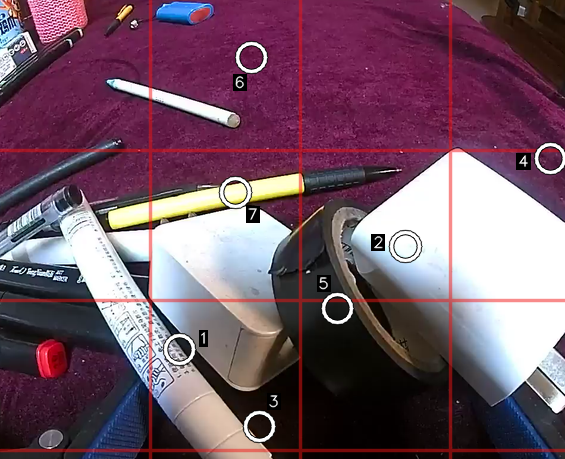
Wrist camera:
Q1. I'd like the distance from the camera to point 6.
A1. roughly 26.2 centimeters

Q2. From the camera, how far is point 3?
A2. roughly 10.0 centimeters

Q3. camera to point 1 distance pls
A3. roughly 9.4 centimeters

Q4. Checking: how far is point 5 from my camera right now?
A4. roughly 7.4 centimeters

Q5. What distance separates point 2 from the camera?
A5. roughly 7.8 centimeters

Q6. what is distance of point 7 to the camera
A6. roughly 14.9 centimeters

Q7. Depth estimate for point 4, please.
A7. roughly 17.1 centimeters

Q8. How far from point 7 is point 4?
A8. roughly 17.9 centimeters

